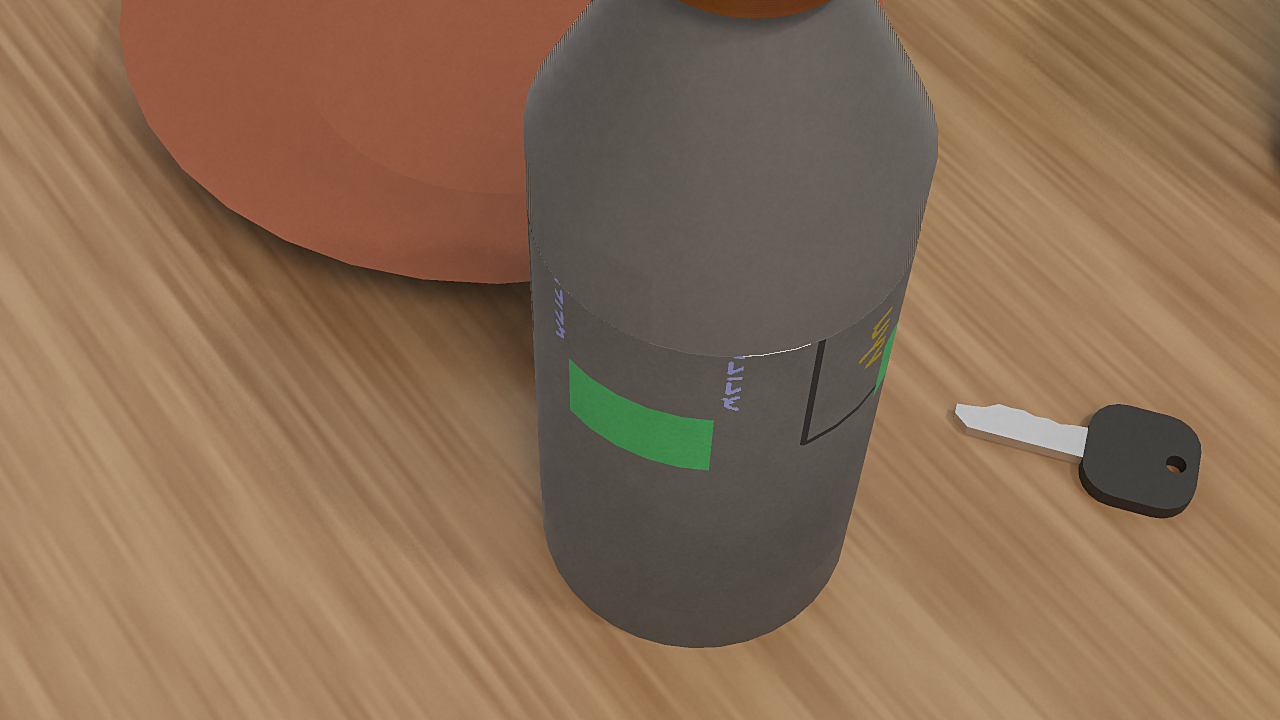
[request] depth check: the spot at column 1037, row 704 beyond the spot at column 515, row 309? Write 1 for yes and 0 for no.
[reply] 0
[request] depth check: the spot at column 658, row 575 beyond the spot at column 1233, row 463? Write 1 for yes and 0 for no.
[reply] 0
[request] depth check: the spot at column 440, row 86 beyond the key seen at column 1105, row 452? Write 1 for yes and 0 for no.
[reply] 1
[request] depth check: the spot at column 692, row 417 beyond the spot at column 717, row 672? Write 1 for yes and 0 for no.
[reply] 0
